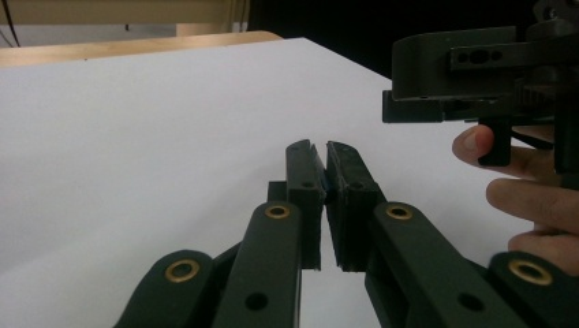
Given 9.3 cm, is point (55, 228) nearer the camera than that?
Nope
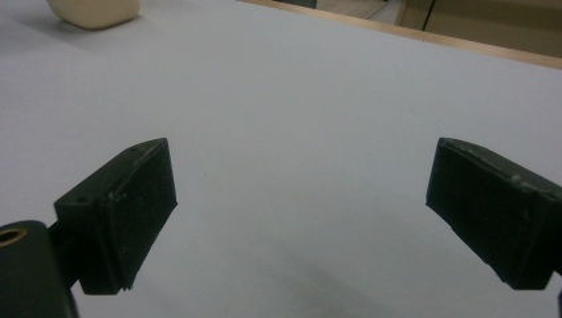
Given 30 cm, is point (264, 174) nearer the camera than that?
Yep
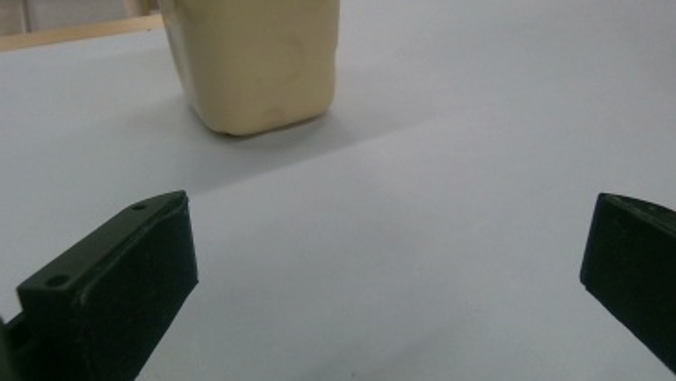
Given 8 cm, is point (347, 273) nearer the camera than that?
Nope
